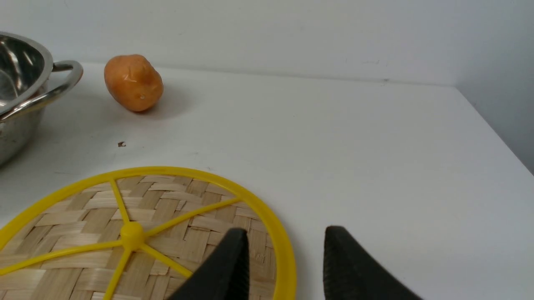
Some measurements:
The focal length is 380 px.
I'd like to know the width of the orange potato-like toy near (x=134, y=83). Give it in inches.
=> 2.3 in.
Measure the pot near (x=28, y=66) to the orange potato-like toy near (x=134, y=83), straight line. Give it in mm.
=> 120 mm.
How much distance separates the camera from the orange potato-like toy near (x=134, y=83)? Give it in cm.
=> 41.8 cm.
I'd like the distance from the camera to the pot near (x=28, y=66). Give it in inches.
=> 16.5 in.
